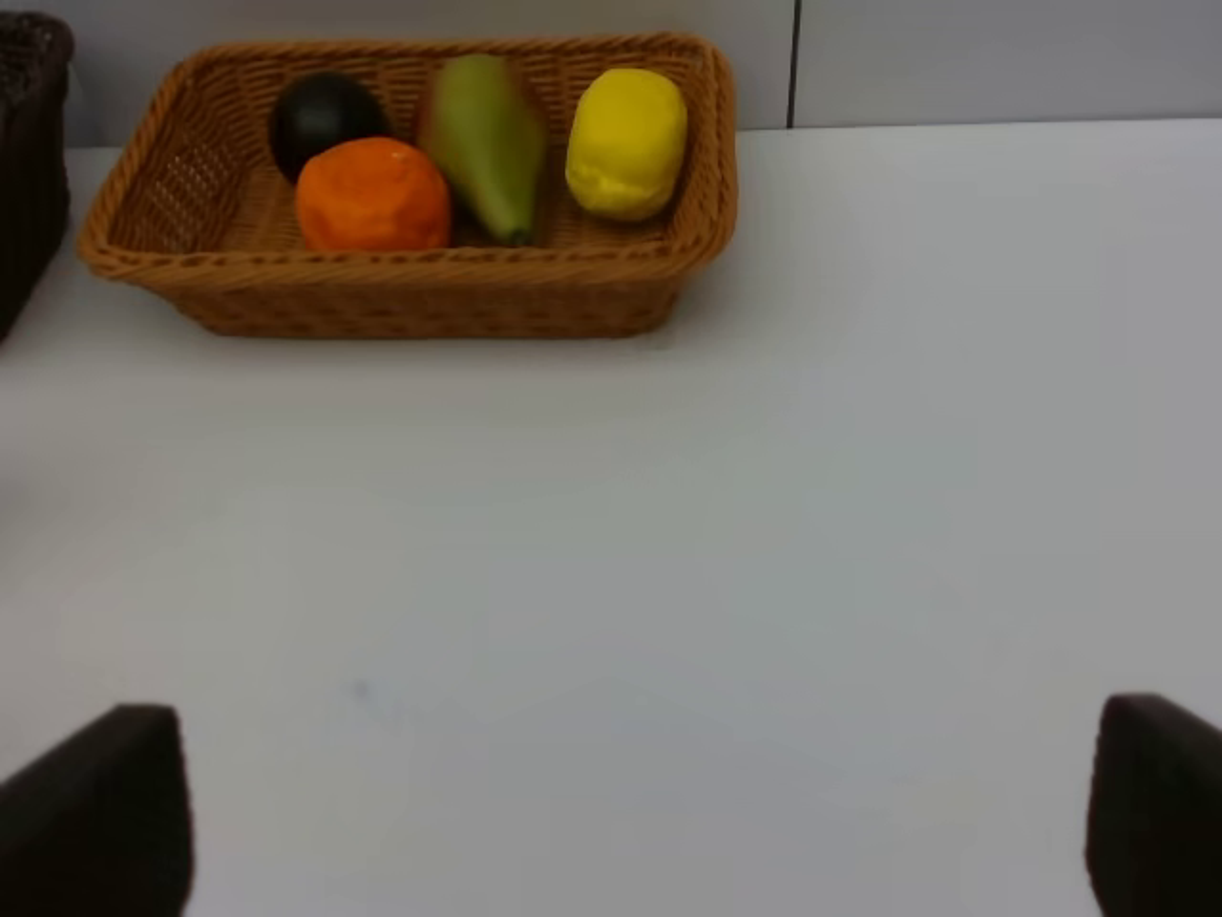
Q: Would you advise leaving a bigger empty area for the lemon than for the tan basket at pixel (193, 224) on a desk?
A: no
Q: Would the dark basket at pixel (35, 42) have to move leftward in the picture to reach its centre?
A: no
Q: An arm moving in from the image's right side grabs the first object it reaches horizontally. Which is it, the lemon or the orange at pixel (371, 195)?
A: the lemon
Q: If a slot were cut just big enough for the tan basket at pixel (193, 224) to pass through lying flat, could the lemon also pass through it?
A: yes
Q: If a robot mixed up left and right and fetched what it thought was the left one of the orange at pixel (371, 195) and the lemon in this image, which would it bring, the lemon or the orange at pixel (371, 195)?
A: the lemon
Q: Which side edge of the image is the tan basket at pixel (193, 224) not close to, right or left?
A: right
